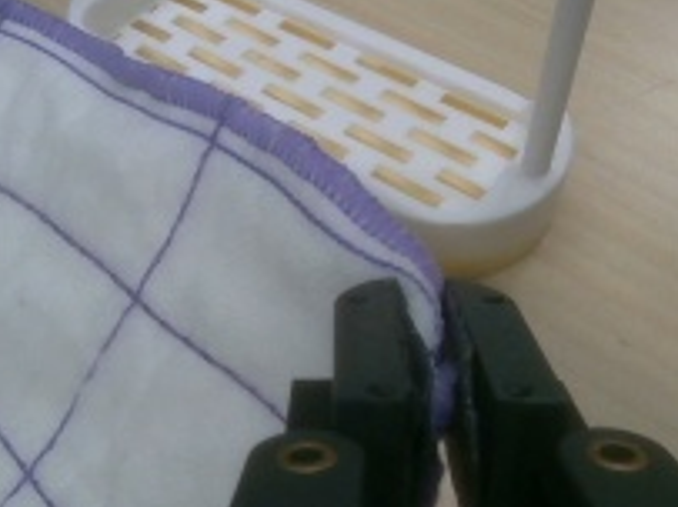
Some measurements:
dist the spot at pixel (562, 475) to the rack at (342, 91) ... 173 mm
nearer of the spot at pixel (562, 475) and the rack at (342, 91) ... the spot at pixel (562, 475)
the spot at pixel (526, 25) rearward offset from the spot at pixel (475, 265) ... 65 mm
distance between the spot at pixel (212, 181) and the spot at pixel (566, 265) ... 100 mm
